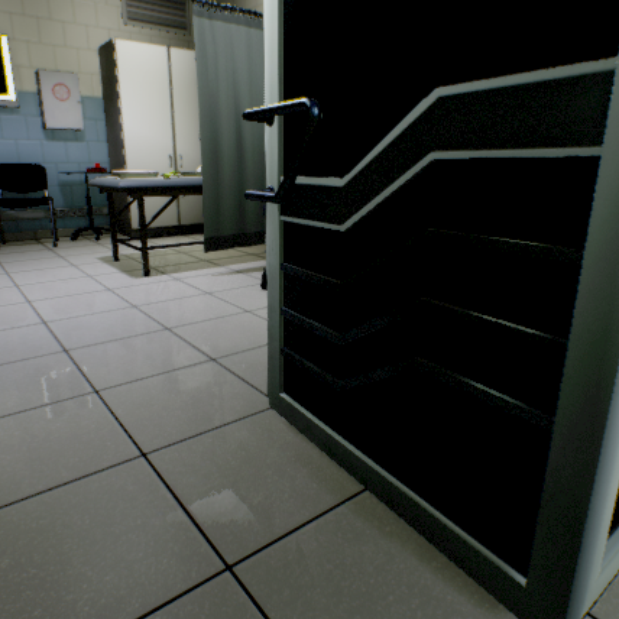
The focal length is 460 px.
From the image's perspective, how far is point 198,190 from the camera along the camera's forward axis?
11.8ft

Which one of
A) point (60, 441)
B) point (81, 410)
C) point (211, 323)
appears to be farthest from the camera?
point (211, 323)

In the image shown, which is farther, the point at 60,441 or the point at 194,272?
the point at 194,272

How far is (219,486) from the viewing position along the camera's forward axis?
1244 mm

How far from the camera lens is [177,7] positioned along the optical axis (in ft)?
18.2

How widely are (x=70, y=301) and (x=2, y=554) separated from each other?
2.11 meters

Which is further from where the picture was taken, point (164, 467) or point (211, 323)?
point (211, 323)

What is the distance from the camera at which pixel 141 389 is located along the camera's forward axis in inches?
69.0

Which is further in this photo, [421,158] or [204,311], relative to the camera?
[204,311]

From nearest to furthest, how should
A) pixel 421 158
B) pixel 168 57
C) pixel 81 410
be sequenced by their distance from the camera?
pixel 421 158
pixel 81 410
pixel 168 57

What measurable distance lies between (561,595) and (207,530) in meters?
0.72

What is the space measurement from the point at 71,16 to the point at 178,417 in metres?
5.35

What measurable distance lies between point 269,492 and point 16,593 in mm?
584

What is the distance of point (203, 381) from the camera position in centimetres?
184

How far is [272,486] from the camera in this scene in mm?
1253

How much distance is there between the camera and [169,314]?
263cm

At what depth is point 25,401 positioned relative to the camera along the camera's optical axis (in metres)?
1.64

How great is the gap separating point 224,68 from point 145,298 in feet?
5.74

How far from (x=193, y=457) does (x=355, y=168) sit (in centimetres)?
93

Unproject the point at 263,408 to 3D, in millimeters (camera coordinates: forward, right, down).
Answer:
(1644, -169, 350)

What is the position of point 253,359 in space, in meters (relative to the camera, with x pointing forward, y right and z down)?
(2.05, -0.26, 0.22)

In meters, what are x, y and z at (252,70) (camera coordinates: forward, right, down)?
(3.41, -0.44, -1.80)

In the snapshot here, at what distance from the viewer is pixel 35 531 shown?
3.51 ft
